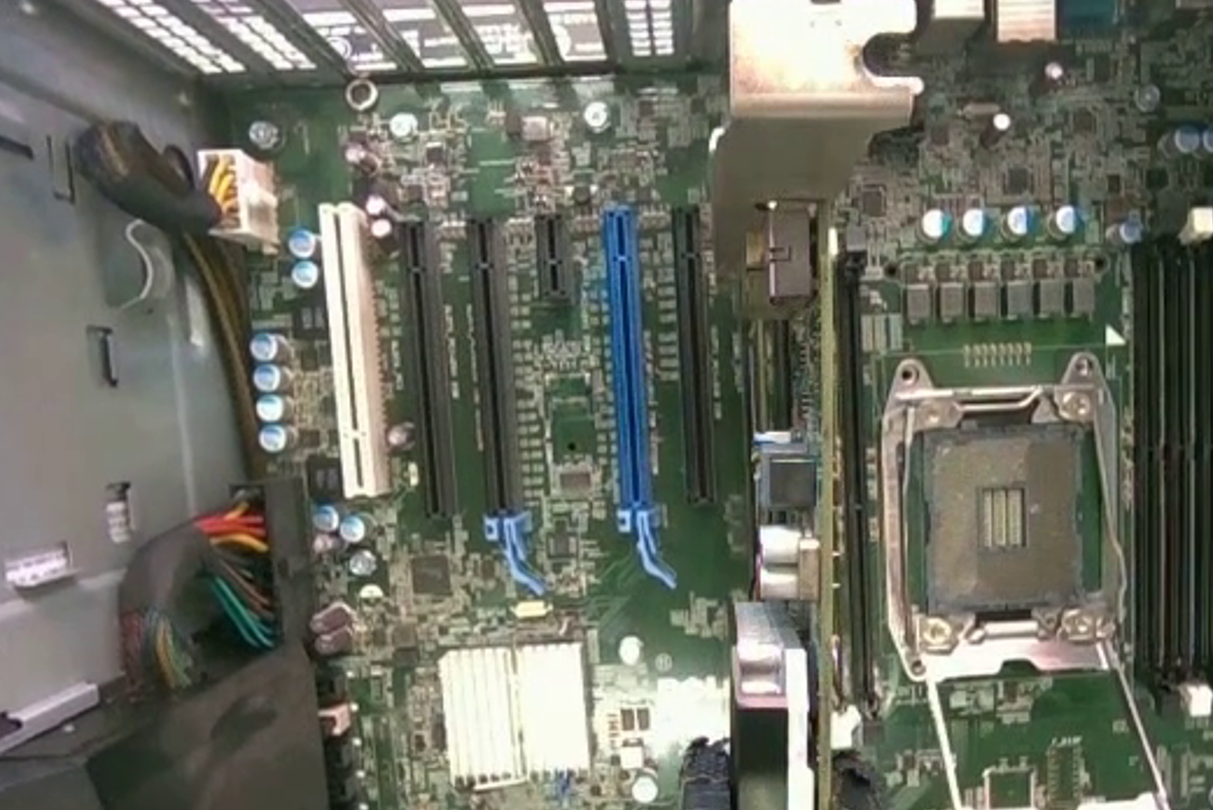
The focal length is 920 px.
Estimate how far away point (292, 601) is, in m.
0.271
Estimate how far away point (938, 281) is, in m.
0.285
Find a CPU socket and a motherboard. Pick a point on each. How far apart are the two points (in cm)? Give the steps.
CPU socket: pixel (999, 475), depth ≈ 29.2 cm
Motherboard: pixel (528, 440), depth ≈ 28.6 cm
Gap in the image plane ≈ 14.9 cm
Depth gap = 29.2 - 28.6 = 0.6 cm
Straight-line distance = √(gap in the image plane² + depth gap²) = √(14.9² + 0.6²) = 14.9 cm
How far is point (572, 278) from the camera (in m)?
0.278
